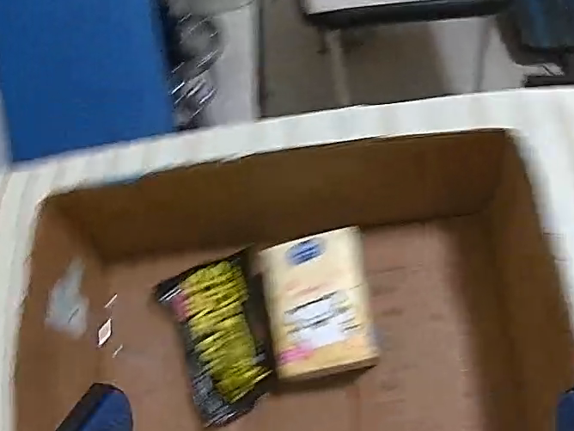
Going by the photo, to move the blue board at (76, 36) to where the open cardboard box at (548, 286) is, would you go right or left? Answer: Right.
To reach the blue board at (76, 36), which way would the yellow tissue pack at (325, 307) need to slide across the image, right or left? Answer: Left.
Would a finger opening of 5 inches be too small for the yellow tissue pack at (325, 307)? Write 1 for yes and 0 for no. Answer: 0
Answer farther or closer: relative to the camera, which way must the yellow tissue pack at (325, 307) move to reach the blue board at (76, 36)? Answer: Farther.
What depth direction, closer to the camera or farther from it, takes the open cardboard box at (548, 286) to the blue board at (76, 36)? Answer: Farther.
